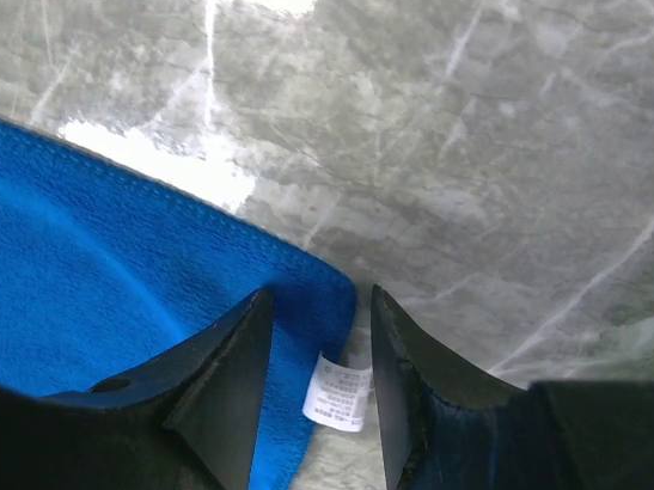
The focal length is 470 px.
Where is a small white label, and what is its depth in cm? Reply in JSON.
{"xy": [338, 390], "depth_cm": 15.9}
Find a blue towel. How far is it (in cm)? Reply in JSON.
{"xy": [83, 267], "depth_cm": 15.4}
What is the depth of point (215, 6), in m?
0.119
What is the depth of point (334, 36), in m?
0.120
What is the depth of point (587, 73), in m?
0.119
